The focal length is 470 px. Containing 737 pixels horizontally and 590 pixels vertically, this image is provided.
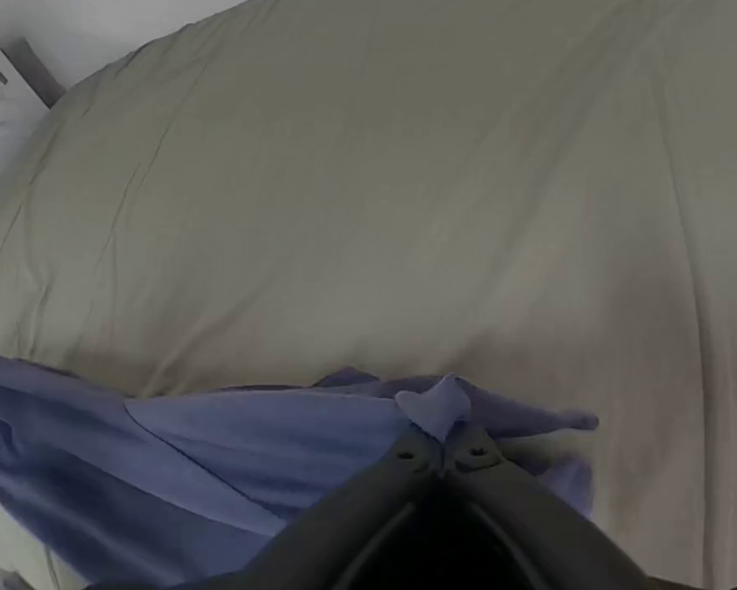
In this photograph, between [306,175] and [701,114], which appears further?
[306,175]

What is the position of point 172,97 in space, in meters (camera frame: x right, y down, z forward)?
(-0.343, -0.318, 0.718)

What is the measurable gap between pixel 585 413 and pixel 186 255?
384 millimetres

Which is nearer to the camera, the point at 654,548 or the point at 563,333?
the point at 654,548

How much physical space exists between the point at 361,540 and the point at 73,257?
2.118 ft

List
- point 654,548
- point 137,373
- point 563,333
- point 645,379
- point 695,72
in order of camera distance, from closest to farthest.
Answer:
point 654,548 < point 645,379 < point 563,333 < point 695,72 < point 137,373

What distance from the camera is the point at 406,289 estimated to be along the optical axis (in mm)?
323

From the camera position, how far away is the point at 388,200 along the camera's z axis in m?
0.374

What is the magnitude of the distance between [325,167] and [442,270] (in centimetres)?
17.7

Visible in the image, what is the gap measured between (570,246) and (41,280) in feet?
2.216

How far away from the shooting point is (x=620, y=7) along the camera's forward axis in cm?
37.9

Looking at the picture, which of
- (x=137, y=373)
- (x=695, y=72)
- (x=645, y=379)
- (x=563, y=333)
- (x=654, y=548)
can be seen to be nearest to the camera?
(x=654, y=548)

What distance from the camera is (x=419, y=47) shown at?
0.483 m

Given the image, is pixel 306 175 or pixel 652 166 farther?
pixel 306 175

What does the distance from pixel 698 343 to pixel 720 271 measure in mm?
51

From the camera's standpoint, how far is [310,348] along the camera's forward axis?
1.094 feet

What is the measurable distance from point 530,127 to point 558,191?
75 mm

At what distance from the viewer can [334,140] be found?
44.8 cm

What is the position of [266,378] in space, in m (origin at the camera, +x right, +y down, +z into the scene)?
(-0.074, 0.061, 0.337)

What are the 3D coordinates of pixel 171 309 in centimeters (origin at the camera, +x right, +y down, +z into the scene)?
(-18.3, 1.7, 42.1)

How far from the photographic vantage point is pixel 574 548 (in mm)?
63

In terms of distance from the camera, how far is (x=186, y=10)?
109.4cm

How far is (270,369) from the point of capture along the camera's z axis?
1.111ft
